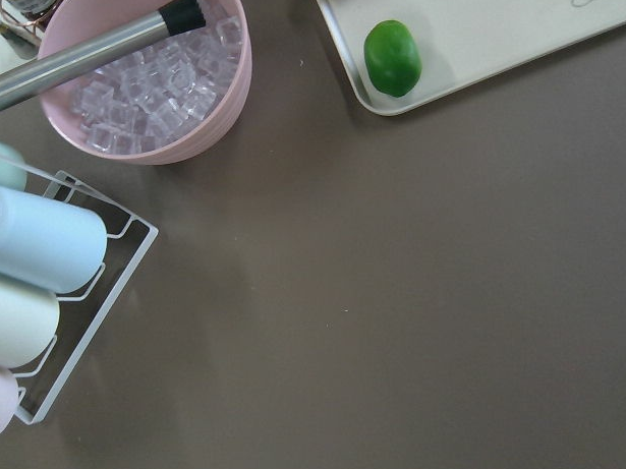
<question>distance camera the spot at pixel (107, 137)
[metres]</question>
<answer>0.415m</answer>
<question>what depth is the spot at pixel (455, 113) at
[metres]</question>
<answer>0.441m</answer>
<question>I'd like the distance from the camera to the spot at pixel (357, 414). [metres]</question>
<answer>0.409m</answer>
